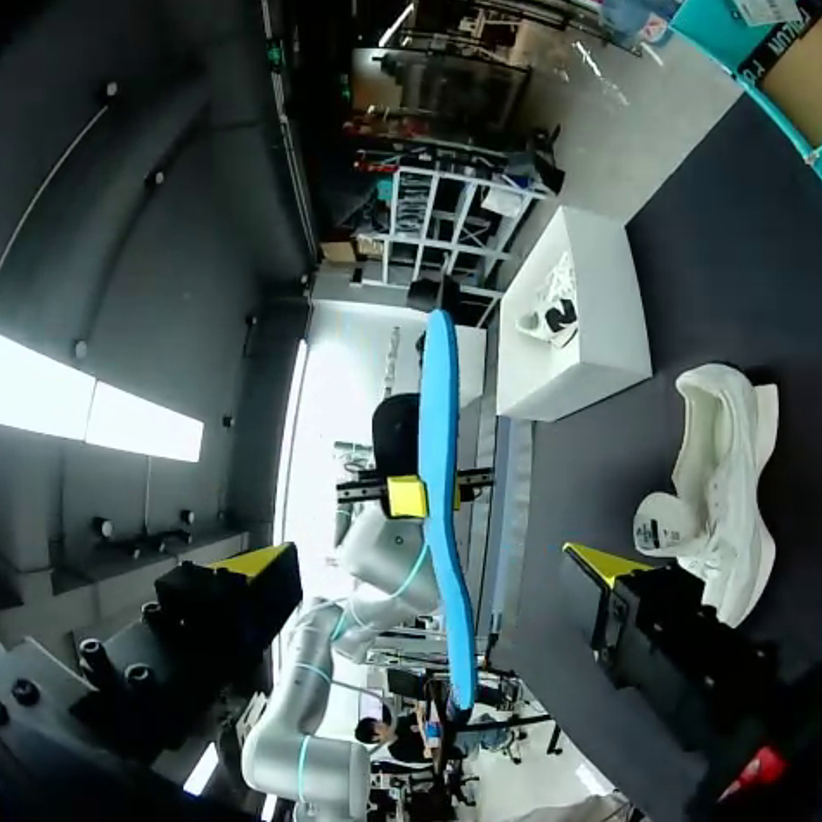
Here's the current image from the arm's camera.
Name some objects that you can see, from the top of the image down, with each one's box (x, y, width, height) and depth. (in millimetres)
1. white metal shelf rack: [370, 166, 179, 125]; 4021 mm
2. white box: [497, 208, 155, 213]; 475 mm
3. white shoe: [516, 251, 62, 97]; 721 mm
4. white shoe: [633, 363, 146, 263]; 240 mm

